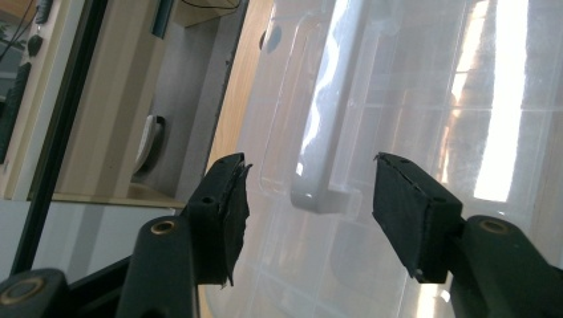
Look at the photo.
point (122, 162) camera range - 1.3 meters.
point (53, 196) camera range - 1.1 meters.
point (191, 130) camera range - 1.6 meters.
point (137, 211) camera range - 1.3 meters.
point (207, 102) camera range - 1.6 meters.
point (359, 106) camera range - 0.4 meters.
